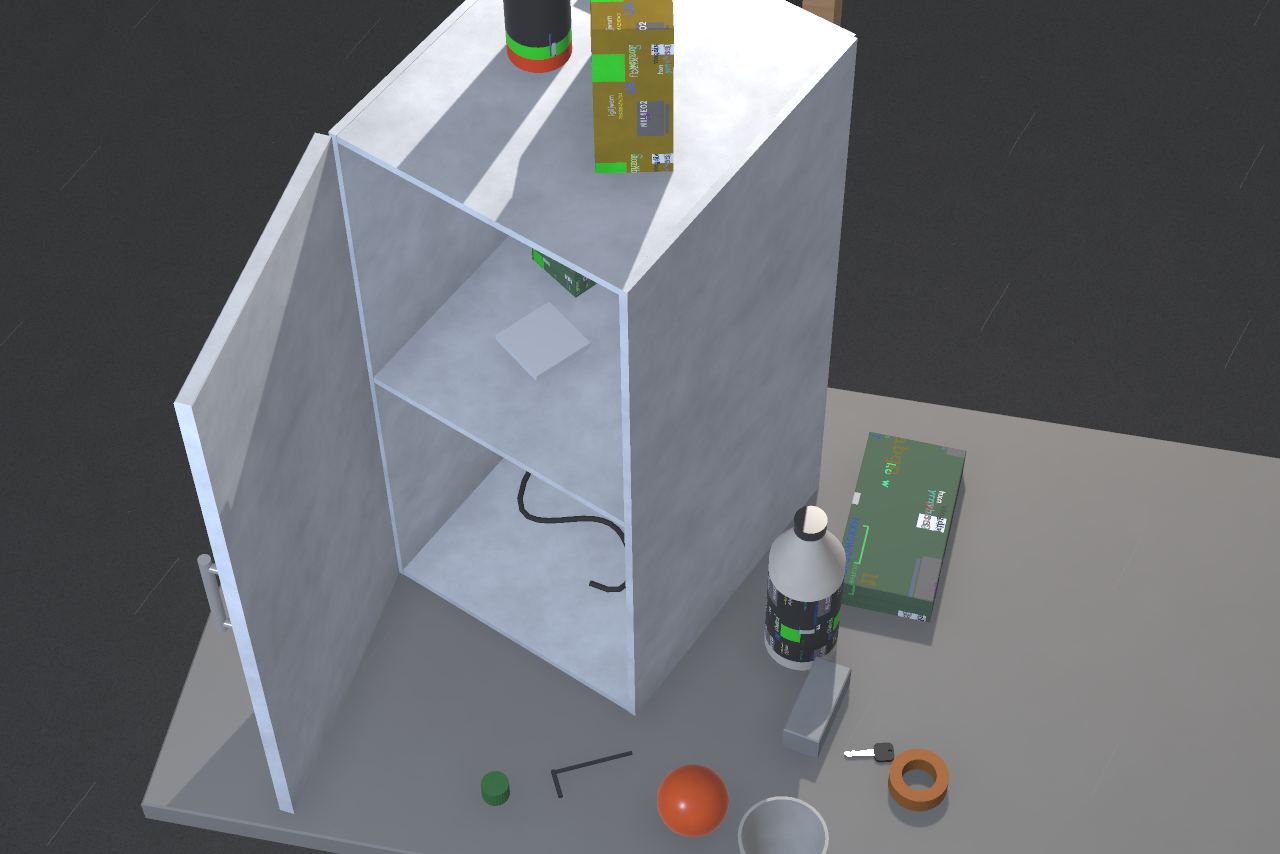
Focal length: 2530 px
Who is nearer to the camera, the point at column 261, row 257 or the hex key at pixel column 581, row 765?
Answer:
the point at column 261, row 257
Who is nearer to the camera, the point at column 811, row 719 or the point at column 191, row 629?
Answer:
the point at column 811, row 719
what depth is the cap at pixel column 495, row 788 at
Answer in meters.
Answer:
2.3 m
